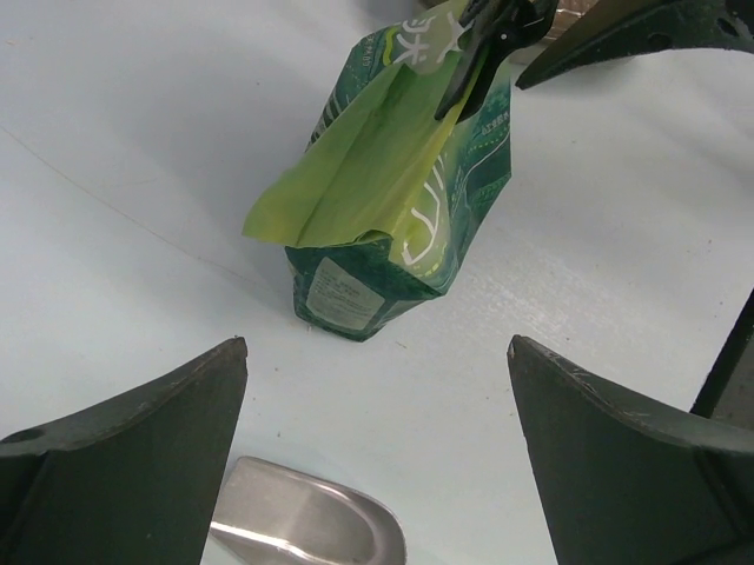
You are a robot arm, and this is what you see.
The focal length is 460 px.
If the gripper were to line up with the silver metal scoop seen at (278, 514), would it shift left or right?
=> My answer: left.
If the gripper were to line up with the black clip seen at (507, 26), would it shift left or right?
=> My answer: right.
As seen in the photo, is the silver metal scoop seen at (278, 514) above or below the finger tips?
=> In the photo, the silver metal scoop seen at (278, 514) is below the finger tips.
